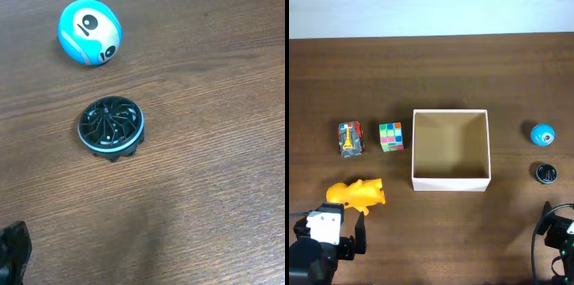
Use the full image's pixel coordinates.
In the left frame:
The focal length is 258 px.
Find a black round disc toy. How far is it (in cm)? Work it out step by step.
Position in the image: (109, 127)
Edge pixels: (78, 128), (144, 128)
Size in pixels = 144 - 78 = 66 px
Real size ≈ 5.3 cm
Distance = focal length * real size / size in pixels = 258 * 5.3 / 66 = 20.7 cm
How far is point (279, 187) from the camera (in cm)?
19.1
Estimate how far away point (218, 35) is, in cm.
28.2
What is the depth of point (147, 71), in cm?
26.3
